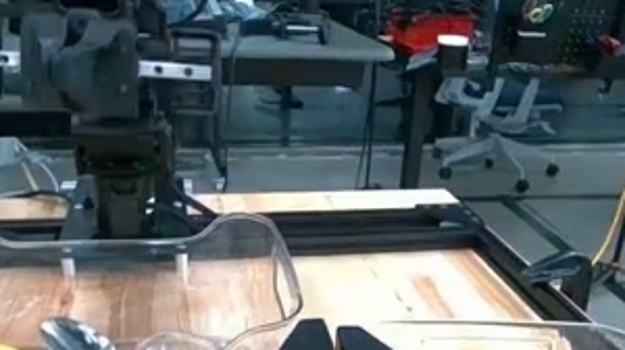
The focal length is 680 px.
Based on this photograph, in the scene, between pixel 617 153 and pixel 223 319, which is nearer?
pixel 223 319

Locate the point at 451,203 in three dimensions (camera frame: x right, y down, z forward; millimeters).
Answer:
(166, 35, 816)

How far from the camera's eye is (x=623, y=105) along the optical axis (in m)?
3.652

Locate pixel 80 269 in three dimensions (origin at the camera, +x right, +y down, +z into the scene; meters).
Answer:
(-0.218, 0.089, 0.617)

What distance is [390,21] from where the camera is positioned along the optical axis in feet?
9.033

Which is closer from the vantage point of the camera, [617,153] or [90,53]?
[90,53]

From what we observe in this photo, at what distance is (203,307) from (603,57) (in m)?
2.125

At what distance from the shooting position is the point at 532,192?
3.452 metres

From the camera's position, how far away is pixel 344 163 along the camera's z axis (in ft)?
11.928

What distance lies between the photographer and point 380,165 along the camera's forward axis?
3489 mm

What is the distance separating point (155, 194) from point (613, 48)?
81.86 inches

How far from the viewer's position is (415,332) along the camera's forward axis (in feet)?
1.842

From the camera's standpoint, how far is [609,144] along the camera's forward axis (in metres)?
3.720

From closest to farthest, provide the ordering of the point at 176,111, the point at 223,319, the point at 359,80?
the point at 176,111 → the point at 223,319 → the point at 359,80

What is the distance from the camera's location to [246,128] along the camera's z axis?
375.7cm

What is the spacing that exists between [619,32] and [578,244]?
933 millimetres

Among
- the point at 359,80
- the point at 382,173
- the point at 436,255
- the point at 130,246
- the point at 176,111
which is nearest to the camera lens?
the point at 176,111

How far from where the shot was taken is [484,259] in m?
0.700

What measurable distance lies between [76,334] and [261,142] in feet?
10.800

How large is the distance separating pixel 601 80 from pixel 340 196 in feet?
6.363

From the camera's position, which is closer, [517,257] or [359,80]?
[517,257]

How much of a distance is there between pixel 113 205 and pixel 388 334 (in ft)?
0.940

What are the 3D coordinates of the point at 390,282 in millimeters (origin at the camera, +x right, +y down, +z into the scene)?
(75, 104, 646)
